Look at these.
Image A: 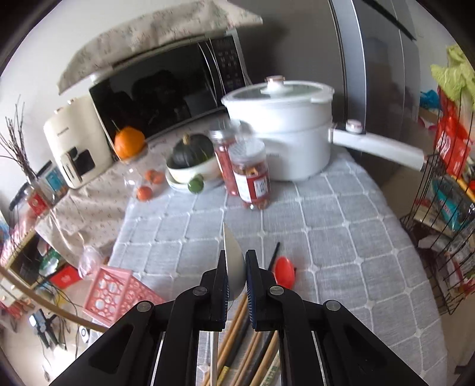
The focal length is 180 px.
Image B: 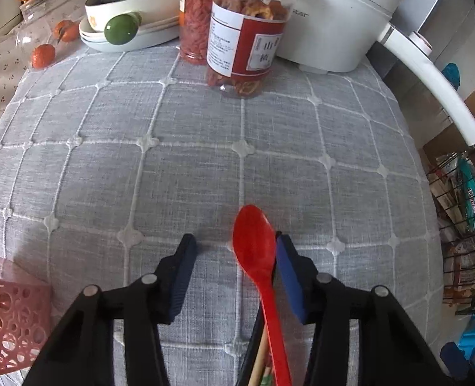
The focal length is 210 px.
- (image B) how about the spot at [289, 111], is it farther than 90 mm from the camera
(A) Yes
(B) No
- (A)
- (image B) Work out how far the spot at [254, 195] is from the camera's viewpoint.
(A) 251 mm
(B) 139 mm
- (B)
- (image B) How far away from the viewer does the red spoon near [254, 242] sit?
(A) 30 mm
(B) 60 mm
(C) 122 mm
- (C)
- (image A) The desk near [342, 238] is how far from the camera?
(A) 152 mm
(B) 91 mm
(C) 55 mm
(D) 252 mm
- (D)
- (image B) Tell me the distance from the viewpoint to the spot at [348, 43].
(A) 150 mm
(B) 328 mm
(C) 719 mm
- (A)
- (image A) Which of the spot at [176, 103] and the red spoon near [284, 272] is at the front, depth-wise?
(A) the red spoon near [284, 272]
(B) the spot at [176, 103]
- (A)
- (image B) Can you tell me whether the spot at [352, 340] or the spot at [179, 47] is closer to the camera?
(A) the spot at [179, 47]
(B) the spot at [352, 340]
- (B)
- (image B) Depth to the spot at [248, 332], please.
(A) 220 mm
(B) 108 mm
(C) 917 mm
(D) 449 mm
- (B)
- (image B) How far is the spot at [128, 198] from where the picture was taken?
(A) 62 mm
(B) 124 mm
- (B)
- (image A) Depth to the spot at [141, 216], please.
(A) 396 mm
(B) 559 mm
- (A)
